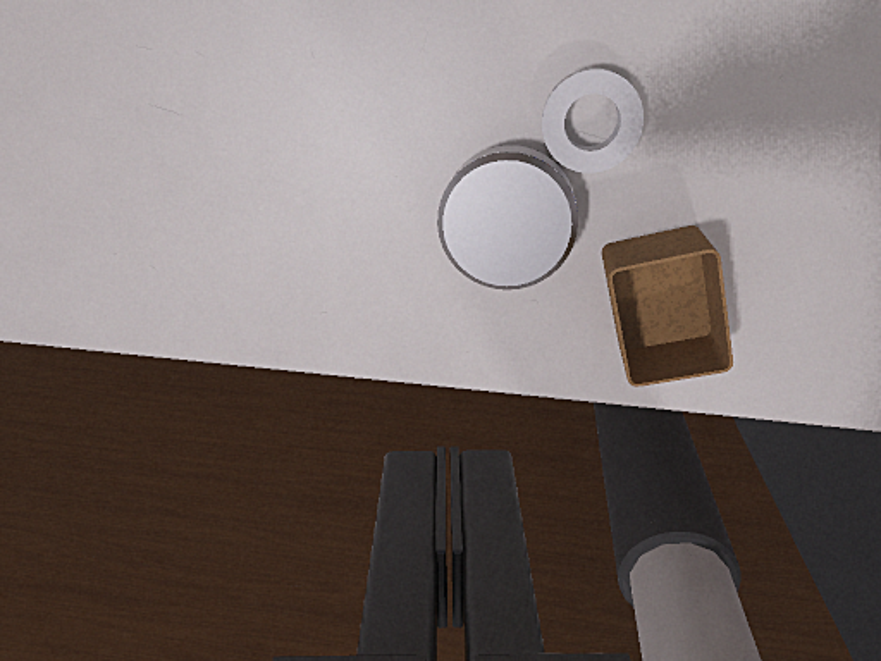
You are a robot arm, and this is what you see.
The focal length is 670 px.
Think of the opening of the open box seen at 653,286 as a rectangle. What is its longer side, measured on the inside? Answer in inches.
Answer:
2.9 inches
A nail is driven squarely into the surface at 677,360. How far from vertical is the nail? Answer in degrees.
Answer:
90 degrees
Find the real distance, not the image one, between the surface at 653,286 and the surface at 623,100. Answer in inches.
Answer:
4.8 inches
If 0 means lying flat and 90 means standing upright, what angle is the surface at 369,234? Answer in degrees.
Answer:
0 degrees
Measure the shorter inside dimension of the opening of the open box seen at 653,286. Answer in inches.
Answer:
2.3 inches
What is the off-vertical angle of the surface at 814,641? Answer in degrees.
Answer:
0 degrees
